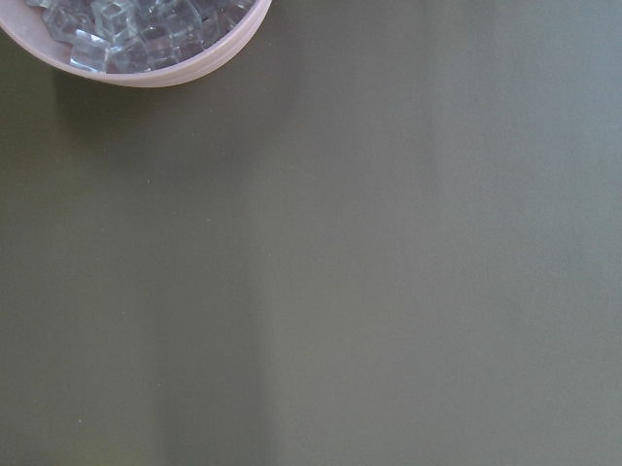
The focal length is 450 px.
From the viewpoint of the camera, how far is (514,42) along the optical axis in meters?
0.352

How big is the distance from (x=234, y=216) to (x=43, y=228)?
0.155 m

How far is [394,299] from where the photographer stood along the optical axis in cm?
35.5

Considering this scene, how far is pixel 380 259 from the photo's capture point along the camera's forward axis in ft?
1.164

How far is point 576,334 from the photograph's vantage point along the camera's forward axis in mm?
351

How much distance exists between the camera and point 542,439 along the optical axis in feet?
1.154

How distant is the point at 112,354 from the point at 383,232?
0.238 m

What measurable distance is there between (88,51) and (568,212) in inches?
14.51

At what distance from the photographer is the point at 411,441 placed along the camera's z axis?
0.354 metres

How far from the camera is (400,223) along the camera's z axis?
35.5 cm

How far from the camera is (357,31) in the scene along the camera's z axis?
0.355 meters

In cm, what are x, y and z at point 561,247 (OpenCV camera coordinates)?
(19.5, 1.2, 35.1)

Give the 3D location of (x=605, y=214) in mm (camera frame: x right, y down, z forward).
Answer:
(230, -14, 350)

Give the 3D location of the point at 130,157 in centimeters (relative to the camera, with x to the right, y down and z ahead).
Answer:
(-14.5, -5.9, 36.0)

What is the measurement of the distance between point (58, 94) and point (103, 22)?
0.093 m

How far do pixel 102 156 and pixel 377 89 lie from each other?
22.6cm

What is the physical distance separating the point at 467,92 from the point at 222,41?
0.646ft

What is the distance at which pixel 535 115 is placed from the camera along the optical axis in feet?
1.154
